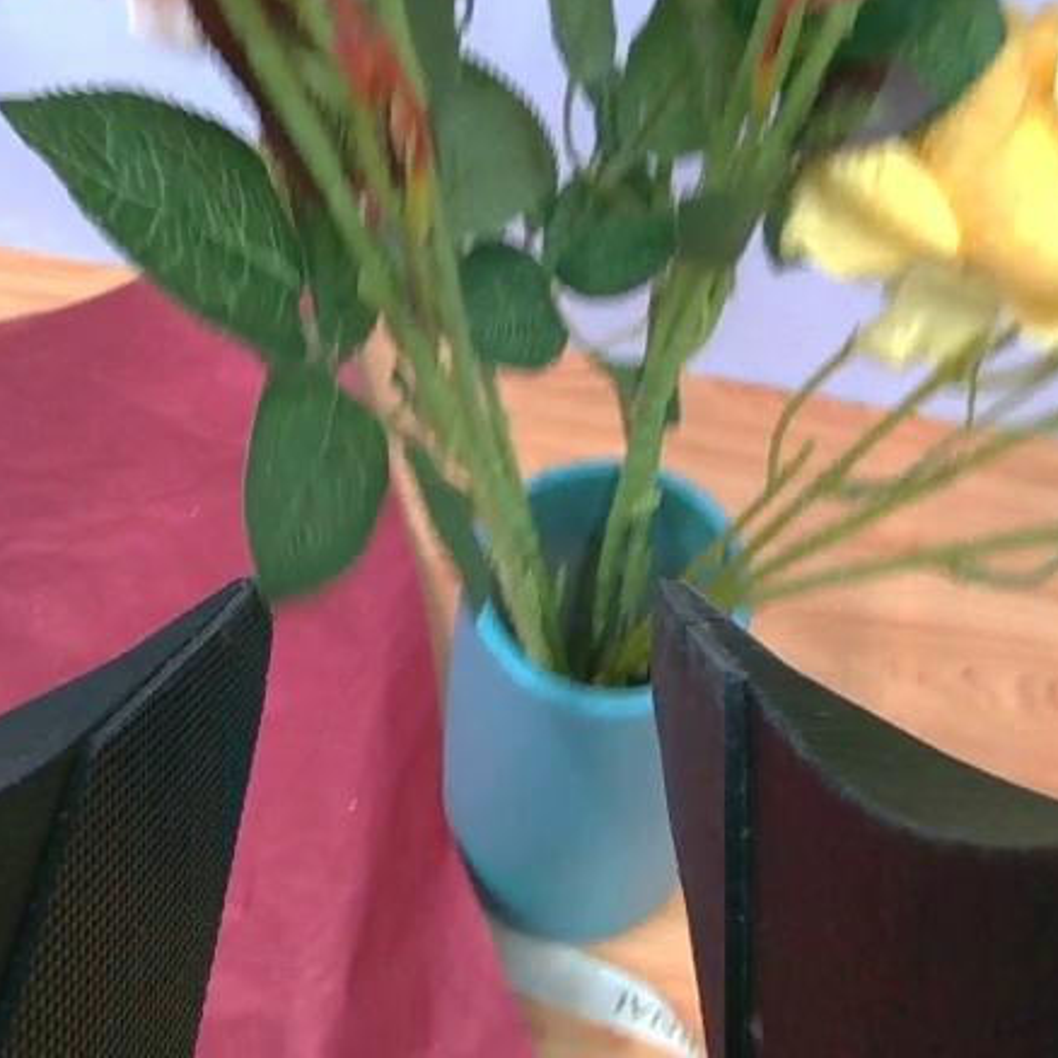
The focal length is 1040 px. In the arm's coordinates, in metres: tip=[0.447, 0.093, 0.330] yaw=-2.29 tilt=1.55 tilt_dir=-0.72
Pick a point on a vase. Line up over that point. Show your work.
Vase: at (551, 769)
Spot straight below the gripper: (466, 1008)
Offset right in the image: about 0.022 m
Offset up in the image: about 0.033 m
Image right, in the arm's axes = (cos(yaw), sin(yaw)) = (cos(-2.29), sin(-2.29)) = (-0.659, -0.752)
Image up, in the arm's axes = (-sin(yaw), cos(yaw)) = (0.752, -0.659)
Move = offset right * image right + offset up * image up = 0.022 * (-0.659, -0.752) + 0.033 * (0.752, -0.659) = (0.010, -0.038) m
Goal = tip + move = (0.447, 0.093) + (0.010, -0.038) = (0.457, 0.055) m
Distance to move = sqrt(0.010^2 + (-0.038)^2) = 0.039 m
Lined up before moving (within 0.02 m)? 0.039 >= 0.02, so no
